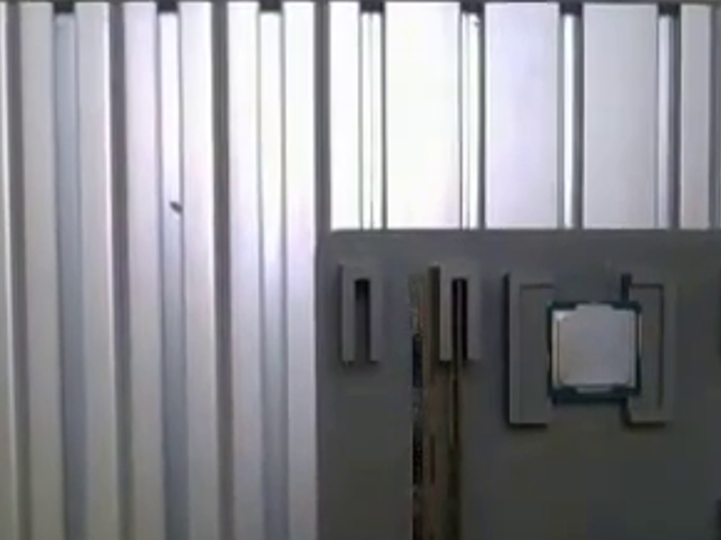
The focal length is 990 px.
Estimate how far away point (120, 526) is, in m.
0.388
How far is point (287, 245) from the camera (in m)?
0.385
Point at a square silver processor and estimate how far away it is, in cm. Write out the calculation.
Location: (592, 334)
Opposite edges: (594, 304), (594, 396)
Span in the image = 396 - 304 = 92 px
Physical span ≈ 3.5 cm
Distance from the camera = focal length * physical span / span in the image = 990 * 3.5 / 92 = 37.7 cm
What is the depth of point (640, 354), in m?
0.375
